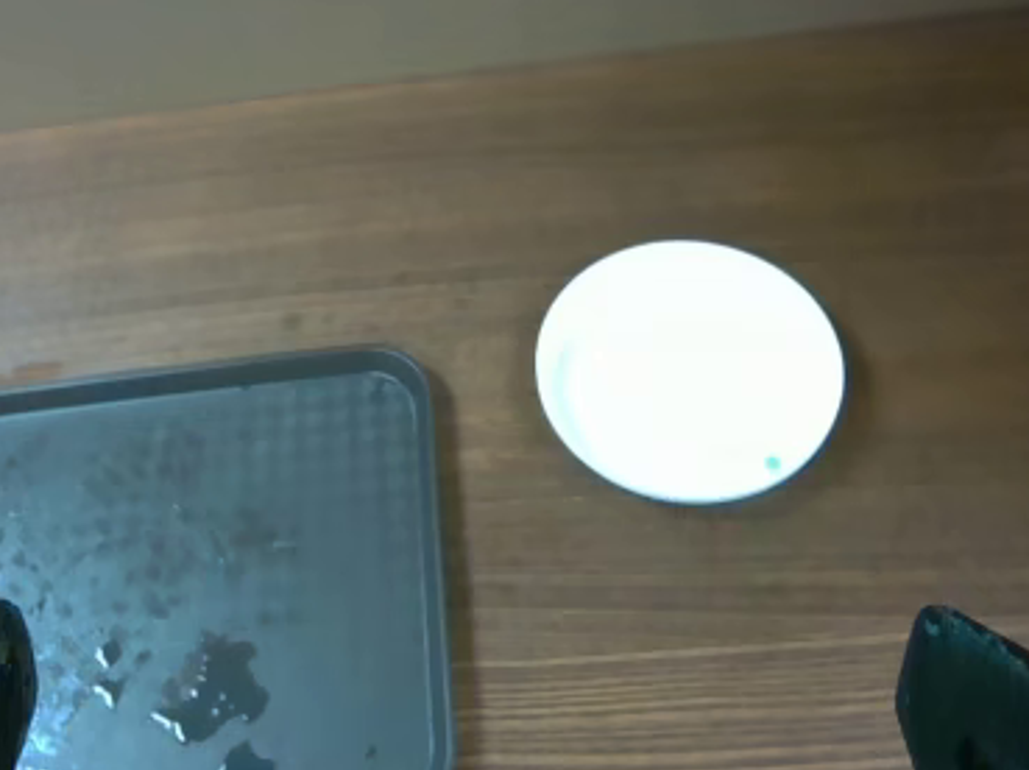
Does the plate seen at (687, 344) lie within pixel columns width / 2 to width?
A) no
B) yes
B
The wet grey tray seen at (191, 509) should sit in the middle of the final image. Adding canvas is not allowed, only trimming: which side, left or right?
A) left
B) right
B
